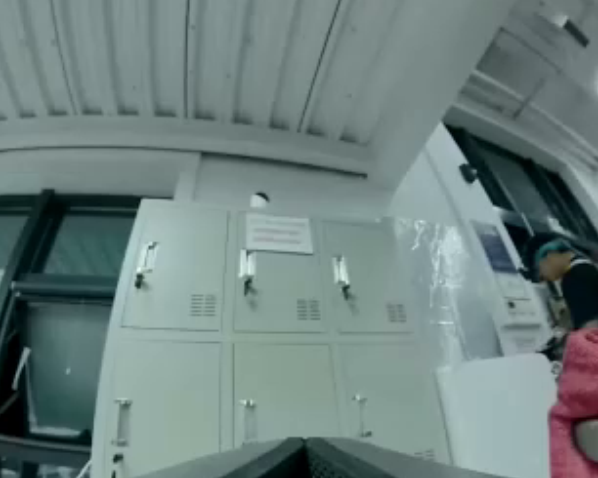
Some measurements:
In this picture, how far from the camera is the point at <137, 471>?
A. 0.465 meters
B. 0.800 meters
A.
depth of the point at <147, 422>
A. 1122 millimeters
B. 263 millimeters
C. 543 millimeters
C.
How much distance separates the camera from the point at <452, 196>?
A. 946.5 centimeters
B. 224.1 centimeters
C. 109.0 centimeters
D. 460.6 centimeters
B.
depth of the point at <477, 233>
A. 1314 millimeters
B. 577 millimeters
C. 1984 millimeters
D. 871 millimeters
C.
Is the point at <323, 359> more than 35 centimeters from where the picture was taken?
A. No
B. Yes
B.
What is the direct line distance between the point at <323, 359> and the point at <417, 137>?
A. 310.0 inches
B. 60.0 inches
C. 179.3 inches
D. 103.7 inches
B.
